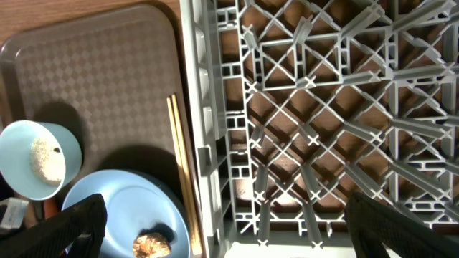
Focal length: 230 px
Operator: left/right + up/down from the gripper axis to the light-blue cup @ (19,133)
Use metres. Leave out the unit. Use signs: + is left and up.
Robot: (0.314, -0.081)
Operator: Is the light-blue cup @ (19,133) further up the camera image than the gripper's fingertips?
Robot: yes
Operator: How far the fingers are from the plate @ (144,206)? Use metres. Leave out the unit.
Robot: 0.309
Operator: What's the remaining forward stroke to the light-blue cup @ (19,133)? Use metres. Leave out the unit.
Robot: 0.238
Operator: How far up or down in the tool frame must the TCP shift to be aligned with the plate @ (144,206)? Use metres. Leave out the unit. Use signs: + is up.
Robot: -0.191
